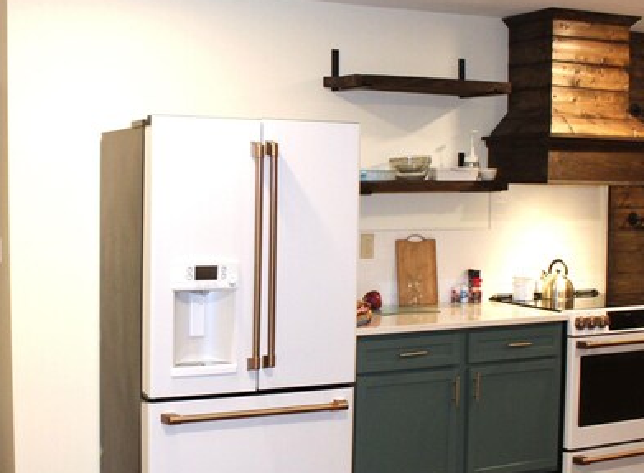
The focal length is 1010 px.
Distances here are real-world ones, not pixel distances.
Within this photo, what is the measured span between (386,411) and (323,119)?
1.47 m

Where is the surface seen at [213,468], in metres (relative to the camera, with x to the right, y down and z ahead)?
(-0.43, 0.92, 3.97)

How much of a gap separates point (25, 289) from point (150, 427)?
0.97 m

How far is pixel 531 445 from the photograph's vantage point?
4929mm

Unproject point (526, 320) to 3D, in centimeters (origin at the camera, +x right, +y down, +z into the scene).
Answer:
(97, 40, 487)

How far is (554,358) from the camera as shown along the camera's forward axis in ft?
16.3

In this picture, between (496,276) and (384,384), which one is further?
(496,276)

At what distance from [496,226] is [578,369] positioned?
948 mm

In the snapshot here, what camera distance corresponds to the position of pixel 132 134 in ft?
13.2

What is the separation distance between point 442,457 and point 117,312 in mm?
1637

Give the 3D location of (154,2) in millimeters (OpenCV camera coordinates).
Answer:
(-764, -1063, 4589)

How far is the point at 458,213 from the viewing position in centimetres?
542

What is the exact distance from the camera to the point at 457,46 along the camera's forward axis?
5.34 m

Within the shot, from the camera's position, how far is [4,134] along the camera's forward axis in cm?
445

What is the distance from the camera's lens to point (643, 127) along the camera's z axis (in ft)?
18.0

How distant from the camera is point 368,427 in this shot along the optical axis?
4453 millimetres

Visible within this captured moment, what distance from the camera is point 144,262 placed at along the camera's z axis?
12.8 feet

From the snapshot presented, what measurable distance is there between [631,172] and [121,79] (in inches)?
108

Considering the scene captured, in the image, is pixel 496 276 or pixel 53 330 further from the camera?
pixel 496 276

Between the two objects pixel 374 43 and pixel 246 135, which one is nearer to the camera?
pixel 246 135

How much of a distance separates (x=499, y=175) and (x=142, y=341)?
7.67 ft
